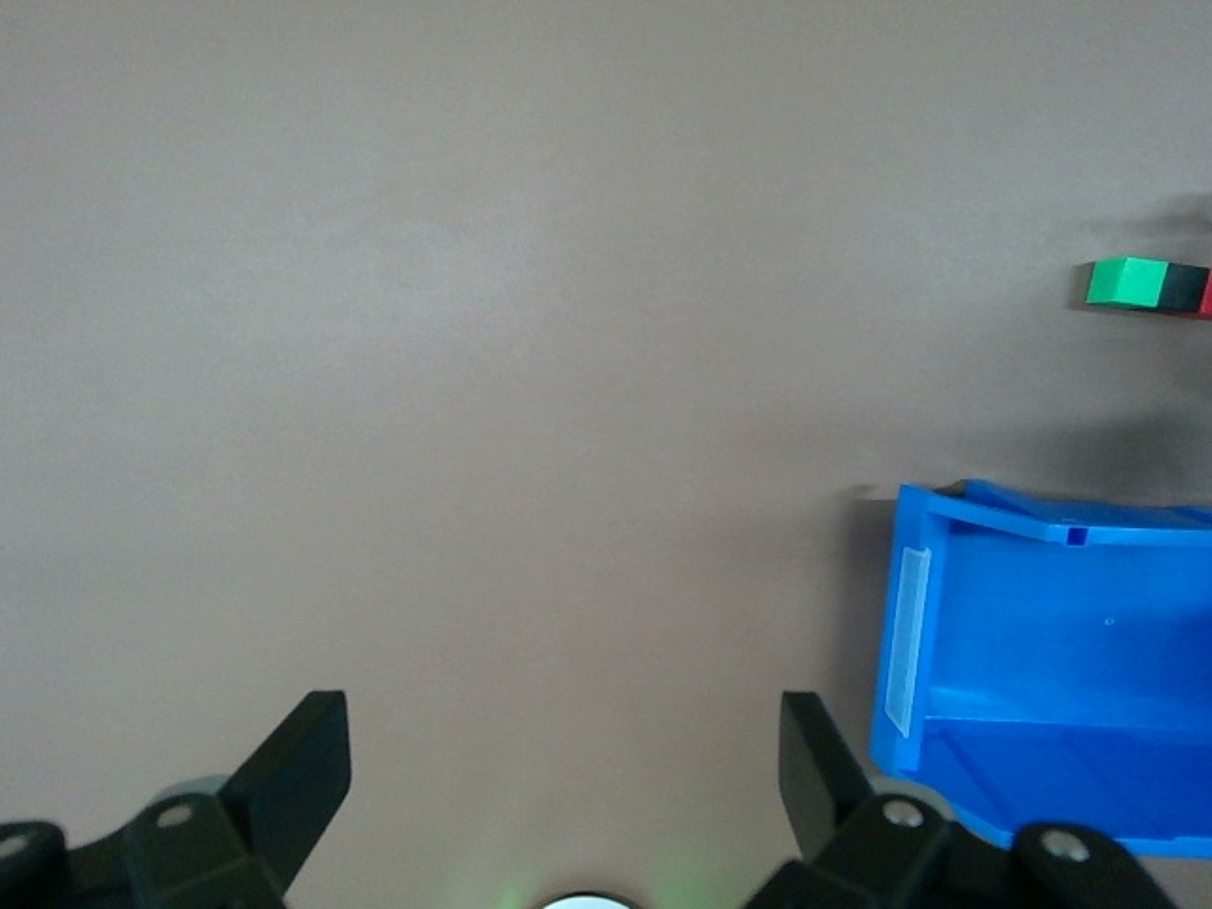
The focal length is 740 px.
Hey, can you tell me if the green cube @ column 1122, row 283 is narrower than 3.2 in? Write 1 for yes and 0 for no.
1

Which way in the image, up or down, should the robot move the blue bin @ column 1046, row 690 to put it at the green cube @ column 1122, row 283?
Up

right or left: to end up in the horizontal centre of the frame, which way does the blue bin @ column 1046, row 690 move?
Left

